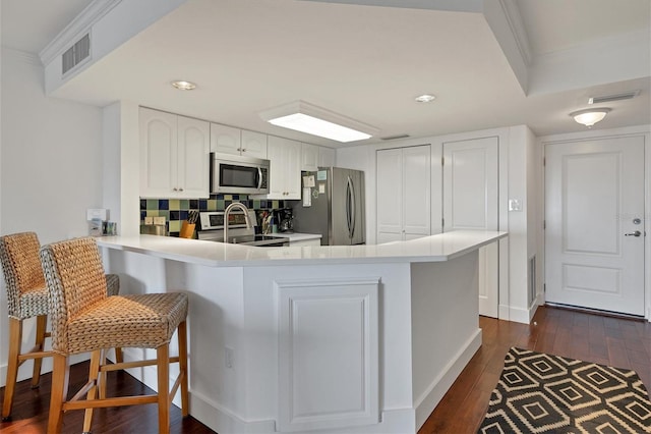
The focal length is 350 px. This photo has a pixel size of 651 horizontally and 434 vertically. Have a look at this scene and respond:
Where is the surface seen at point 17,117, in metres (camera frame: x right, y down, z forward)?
(-2.12, -0.68, 2.41)

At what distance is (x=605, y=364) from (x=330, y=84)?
9.40 feet

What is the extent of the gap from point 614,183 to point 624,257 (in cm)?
79

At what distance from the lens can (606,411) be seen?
2.01 m

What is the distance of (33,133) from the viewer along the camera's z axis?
8.13 feet

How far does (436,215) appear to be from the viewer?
4082 mm

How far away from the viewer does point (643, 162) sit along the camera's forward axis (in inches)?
141

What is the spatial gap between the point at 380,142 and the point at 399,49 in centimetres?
266

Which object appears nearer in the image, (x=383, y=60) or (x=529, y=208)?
(x=383, y=60)

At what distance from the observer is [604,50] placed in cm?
226

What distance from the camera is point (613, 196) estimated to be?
3.74 m

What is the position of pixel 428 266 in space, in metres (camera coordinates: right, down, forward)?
(0.58, 0.28, 1.96)

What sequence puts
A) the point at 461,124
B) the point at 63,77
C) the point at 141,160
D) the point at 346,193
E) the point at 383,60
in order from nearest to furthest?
the point at 383,60 → the point at 63,77 → the point at 141,160 → the point at 461,124 → the point at 346,193

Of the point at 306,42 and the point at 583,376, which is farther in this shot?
the point at 583,376

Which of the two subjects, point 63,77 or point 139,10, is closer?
point 139,10

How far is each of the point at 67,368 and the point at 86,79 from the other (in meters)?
1.73

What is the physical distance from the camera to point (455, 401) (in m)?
2.11

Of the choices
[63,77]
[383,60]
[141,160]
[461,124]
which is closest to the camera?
[383,60]

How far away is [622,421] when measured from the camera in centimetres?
191

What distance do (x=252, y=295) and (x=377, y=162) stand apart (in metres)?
3.23

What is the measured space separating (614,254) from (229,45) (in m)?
4.33

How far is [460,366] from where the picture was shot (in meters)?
2.46

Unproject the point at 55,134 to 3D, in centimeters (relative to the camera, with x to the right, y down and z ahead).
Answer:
(-200, -61, 258)
